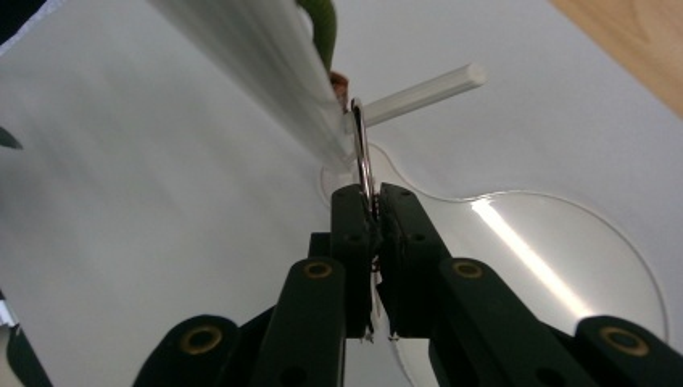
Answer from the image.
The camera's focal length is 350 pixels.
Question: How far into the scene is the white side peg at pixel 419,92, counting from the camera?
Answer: The range from the camera to the white side peg at pixel 419,92 is 4 inches.

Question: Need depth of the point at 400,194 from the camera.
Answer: Measured from the camera, the point at 400,194 is 4 inches away.

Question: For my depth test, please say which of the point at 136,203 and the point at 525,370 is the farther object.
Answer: Between the point at 136,203 and the point at 525,370, the greater distance from the camera belongs to the point at 136,203.

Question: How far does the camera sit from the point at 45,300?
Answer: The camera is separated from the point at 45,300 by 12 inches.

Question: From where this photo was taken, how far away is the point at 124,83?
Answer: The camera sees the point at 124,83 at a depth of 12 inches.

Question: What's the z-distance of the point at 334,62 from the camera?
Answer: In camera coordinates, the point at 334,62 has a depth of 11 inches.

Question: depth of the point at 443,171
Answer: In camera coordinates, the point at 443,171 has a depth of 10 inches.

